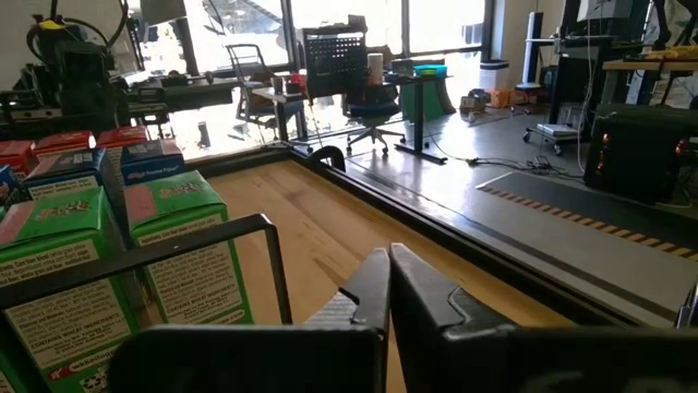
**What depth does the camera see the surface at x=41, y=114 at in feet?**
approx. 1.5 ft

**How far is the surface at x=407, y=207 from me, looking through this camera in feet?**
approx. 1.7 ft

**How far away does the surface at x=297, y=137 sit from the point where this was shot in feet?**
approx. 14.0 ft

**Estimate depth: the surface at x=526, y=66. In feet, please.**
approx. 15.5 ft

**how far is it the surface at x=41, y=114 to the surface at x=407, y=207
In feet, please.**
approx. 1.6 ft

